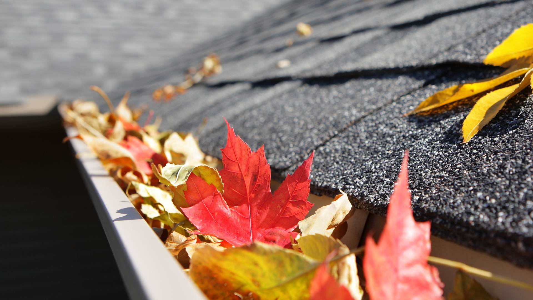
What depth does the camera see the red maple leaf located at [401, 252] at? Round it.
About 25 cm.
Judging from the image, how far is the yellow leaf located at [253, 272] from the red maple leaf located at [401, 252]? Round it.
I get 7 cm.
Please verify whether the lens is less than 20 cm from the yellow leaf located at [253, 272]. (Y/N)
N
